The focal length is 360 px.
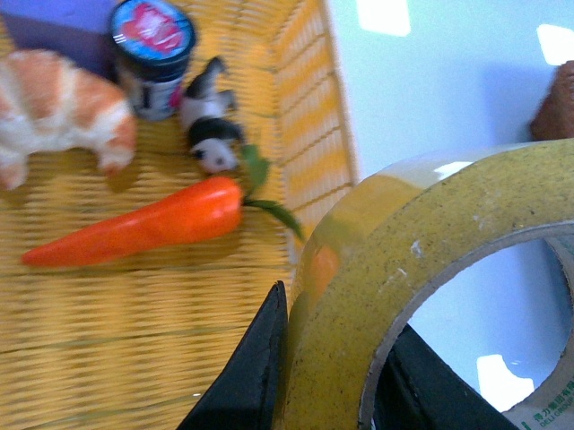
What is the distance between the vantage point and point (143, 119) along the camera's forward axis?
0.27 metres

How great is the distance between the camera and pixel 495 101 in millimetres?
428

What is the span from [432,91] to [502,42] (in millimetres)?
162

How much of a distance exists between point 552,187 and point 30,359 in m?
0.27

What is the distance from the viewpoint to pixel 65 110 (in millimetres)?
215

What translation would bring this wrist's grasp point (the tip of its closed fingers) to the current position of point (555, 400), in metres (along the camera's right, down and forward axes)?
(0.079, 0.038, 0.014)

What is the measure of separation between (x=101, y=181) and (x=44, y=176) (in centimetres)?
3.5

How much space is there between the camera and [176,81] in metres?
0.23

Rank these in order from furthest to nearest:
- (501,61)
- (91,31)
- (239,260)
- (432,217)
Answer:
(501,61)
(239,260)
(91,31)
(432,217)

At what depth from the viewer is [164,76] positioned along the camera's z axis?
0.705 feet

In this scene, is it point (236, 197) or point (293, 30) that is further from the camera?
point (293, 30)

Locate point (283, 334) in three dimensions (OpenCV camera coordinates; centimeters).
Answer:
(-0.1, 2.6, 8.0)

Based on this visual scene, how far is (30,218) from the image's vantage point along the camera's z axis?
0.23 meters

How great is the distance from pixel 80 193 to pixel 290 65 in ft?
0.64

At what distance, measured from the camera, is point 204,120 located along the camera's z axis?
25.4cm

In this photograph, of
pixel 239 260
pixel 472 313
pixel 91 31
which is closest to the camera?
pixel 91 31

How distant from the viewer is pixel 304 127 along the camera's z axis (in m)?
0.29

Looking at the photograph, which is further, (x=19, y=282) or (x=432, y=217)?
(x=19, y=282)

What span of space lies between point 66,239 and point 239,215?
0.11 metres

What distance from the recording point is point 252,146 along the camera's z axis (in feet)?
0.89

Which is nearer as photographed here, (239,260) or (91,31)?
(91,31)

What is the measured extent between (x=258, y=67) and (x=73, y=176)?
0.18 meters

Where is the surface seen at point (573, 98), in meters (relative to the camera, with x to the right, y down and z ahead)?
(0.288, -0.121, 0.356)

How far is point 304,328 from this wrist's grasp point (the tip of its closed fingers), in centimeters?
3.4

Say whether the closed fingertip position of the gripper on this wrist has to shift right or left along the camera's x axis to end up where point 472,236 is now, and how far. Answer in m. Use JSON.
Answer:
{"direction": "right", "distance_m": 0.025}

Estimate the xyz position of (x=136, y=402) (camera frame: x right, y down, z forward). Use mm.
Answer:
(-95, 116, 225)

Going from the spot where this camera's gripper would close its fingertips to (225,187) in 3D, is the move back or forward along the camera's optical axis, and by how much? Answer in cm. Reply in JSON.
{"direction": "forward", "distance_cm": 14.0}
